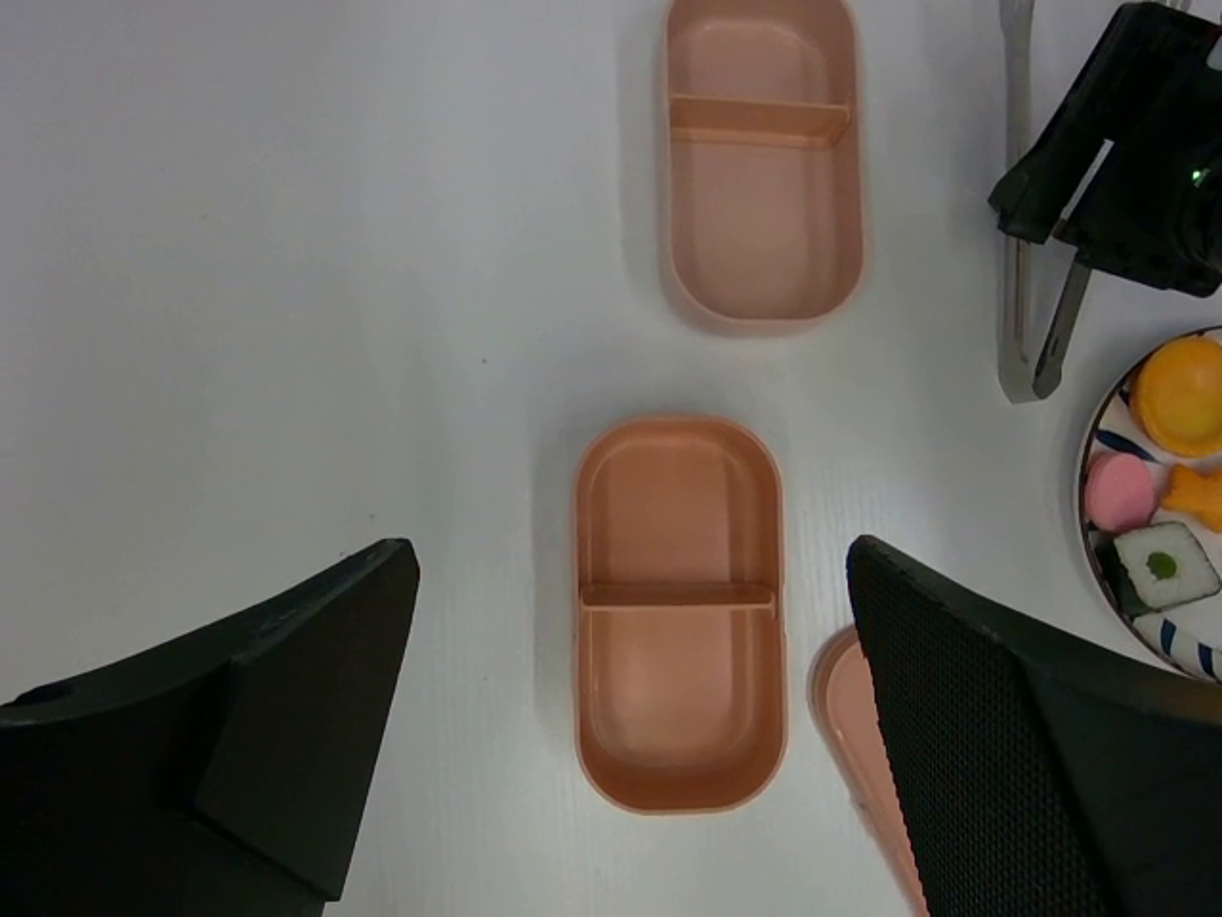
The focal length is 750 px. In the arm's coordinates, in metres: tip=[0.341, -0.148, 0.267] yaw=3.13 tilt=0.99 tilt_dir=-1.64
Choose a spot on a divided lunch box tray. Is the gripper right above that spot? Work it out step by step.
Divided lunch box tray: pixel (680, 631)
Where the gripper would land: (589, 552)
Error right in the image ≈ 0.048 m
Error up in the image ≈ -0.041 m
Image right, in the arm's axes = (cos(yaw), sin(yaw)) = (cos(3.13), sin(3.13)) = (-1.000, 0.012)
Image up, in the arm's axes = (-sin(yaw), cos(yaw)) = (-0.012, -1.000)
Move = error right × image right + error up × image up = 0.048 × (-1.000, 0.012) + (-0.041) × (-0.012, -1.000) = (-0.048, 0.042) m
Target = tip + move = (0.341, -0.148) + (-0.048, 0.042) = (0.293, -0.106) m
Distance to move = √((-0.048)² + 0.042²) = 0.064 m
Lined up (within 0.02 m)? 0.064 ≥ 0.02, so no
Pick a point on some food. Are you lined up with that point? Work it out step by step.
Food: pixel (1177, 390)
Where the gripper would land: (589, 552)
Error right in the image ≈ 0.309 m
Error up in the image ≈ 0.084 m
Image right, in the arm's axes = (cos(yaw), sin(yaw)) = (cos(3.13), sin(3.13)) = (-1.000, 0.012)
Image up, in the arm's axes = (-sin(yaw), cos(yaw)) = (-0.012, -1.000)
Move = error right × image right + error up × image up = 0.309 × (-1.000, 0.012) + 0.084 × (-0.012, -1.000) = (-0.310, -0.080) m
Target = tip + move = (0.341, -0.148) + (-0.310, -0.080) = (0.031, -0.228) m
Distance to move = √((-0.310)² + (-0.080)²) = 0.320 m
Lined up (within 0.02 m)? 0.320 ≥ 0.02, so no
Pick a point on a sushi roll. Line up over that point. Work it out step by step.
Sushi roll: pixel (1156, 568)
Where the gripper would land: (589, 552)
Error right in the image ≈ 0.289 m
Error up in the image ≈ -0.010 m
Image right, in the arm's axes = (cos(yaw), sin(yaw)) = (cos(3.13), sin(3.13)) = (-1.000, 0.012)
Image up, in the arm's axes = (-sin(yaw), cos(yaw)) = (-0.012, -1.000)
Move = error right × image right + error up × image up = 0.289 × (-1.000, 0.012) + (-0.010) × (-0.012, -1.000) = (-0.289, 0.013) m
Target = tip + move = (0.341, -0.148) + (-0.289, 0.013) = (0.052, -0.135) m
Distance to move = √((-0.289)² + 0.013²) = 0.289 m
Lined up to begin with (within 0.02 m)? 0.289 ≥ 0.02, so no
